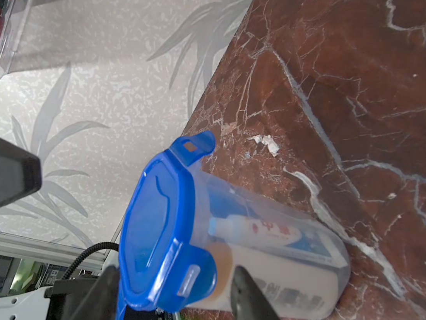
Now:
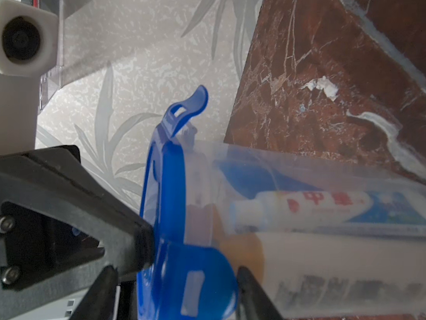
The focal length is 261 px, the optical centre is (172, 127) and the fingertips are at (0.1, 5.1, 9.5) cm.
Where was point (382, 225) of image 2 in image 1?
[305, 252]
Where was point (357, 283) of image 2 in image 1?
[284, 290]
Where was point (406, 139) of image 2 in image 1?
[323, 198]
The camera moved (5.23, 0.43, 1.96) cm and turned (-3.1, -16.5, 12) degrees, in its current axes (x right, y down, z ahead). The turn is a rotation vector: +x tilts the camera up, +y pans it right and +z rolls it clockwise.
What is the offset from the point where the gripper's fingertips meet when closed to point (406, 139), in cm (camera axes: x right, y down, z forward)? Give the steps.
Same point in image 1: (323, 198)
Lens distortion: small
Corrected for the turn = (323, 198) rotated by (3.1, 16.5, -12) degrees = (459, 150)
Disparity in x = 459 - 406 = 53 px
Pixels from centre = 459 - 172 = 287 px
Depth = (focal length · move right - pixels from centre · move ahead) / disparity = (261 · 5.23 - 287 · 1.96) / 53 = (1365.03 - 562.52) / 53 = 802.51 / 53 = 15.1 cm
Right of the camera = (x - centre x) · depth / focal length = (406 - 172) · 15.1 / 261 = 13.5 cm
Down from the camera = (y - centre y) · depth / focal length = (139 - 127) · 15.1 / 261 = 0.7 cm
Offset = (right, down, depth) - fingertips = (13.5, 0.7, 15.1) - (0.1, 5.1, 9.5) = (13.4, -4.4, 5.6) cm
Is that point where the fingertips would close? no
